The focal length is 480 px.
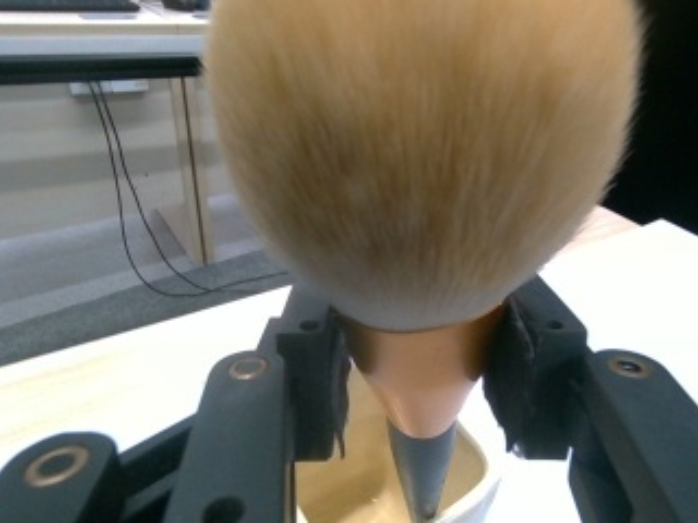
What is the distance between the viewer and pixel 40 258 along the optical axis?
1313 millimetres

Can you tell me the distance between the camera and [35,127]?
1100 mm

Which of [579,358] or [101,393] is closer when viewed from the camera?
[579,358]

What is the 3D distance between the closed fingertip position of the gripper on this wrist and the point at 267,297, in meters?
0.352

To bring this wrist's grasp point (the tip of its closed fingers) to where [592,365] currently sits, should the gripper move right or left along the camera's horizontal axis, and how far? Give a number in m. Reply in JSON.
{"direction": "right", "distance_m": 0.023}

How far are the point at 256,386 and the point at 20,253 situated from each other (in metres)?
1.493

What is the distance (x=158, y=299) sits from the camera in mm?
1408

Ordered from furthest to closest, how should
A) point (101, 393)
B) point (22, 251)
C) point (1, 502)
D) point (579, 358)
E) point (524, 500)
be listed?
point (22, 251)
point (101, 393)
point (524, 500)
point (579, 358)
point (1, 502)

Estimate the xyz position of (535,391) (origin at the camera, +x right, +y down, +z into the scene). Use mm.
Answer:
(30, 21, 76)

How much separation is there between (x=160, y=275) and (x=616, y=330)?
4.473ft

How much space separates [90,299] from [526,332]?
1.518 m

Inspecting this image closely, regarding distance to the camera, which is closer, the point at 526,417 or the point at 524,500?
the point at 526,417

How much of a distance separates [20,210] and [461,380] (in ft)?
4.453

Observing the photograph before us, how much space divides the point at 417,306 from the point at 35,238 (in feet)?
4.860

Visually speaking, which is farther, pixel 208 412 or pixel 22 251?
pixel 22 251

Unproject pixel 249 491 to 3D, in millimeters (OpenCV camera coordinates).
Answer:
(-10, 24, 50)

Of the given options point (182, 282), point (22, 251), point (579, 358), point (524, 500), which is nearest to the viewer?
point (579, 358)

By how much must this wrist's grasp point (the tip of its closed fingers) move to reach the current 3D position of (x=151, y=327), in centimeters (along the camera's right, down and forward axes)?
(-18.1, 4.9, 29.3)

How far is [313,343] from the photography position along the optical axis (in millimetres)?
78

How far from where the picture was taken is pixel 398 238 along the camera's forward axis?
0.060 meters

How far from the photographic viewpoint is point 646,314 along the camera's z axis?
0.436 metres

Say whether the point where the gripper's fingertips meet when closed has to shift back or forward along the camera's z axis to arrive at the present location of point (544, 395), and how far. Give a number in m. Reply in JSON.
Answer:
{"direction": "back", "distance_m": 0.037}

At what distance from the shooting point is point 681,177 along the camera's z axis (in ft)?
3.414

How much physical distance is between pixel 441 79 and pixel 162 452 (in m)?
0.061

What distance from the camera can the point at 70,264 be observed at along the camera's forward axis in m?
1.360

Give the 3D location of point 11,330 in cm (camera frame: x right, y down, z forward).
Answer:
(-88.4, 18.1, 126.9)

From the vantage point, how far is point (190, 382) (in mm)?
348
